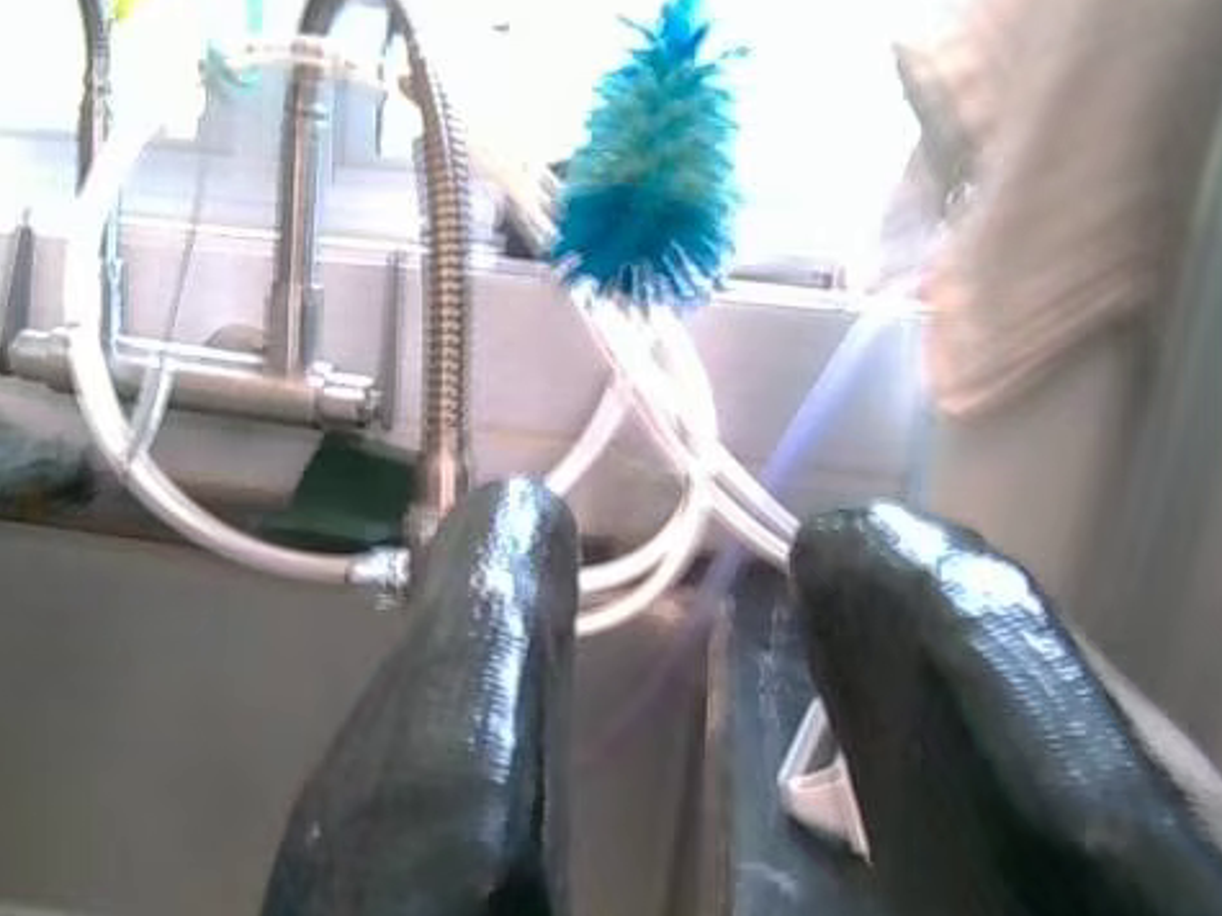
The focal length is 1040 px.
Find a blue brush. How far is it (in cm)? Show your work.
Position in the image: (647, 207)
Endpoints: (594, 111), (732, 127)
Apparent size = √((732 − 594)² + (127 − 111)²) = 139 px
Physical size ≈ 4.4 cm
Distance = focal length × physical size / apparent size = 1040 × 4.4 / 139 = 32.9 cm
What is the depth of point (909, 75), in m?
0.35
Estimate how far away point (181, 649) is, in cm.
47.5
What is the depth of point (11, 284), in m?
0.52
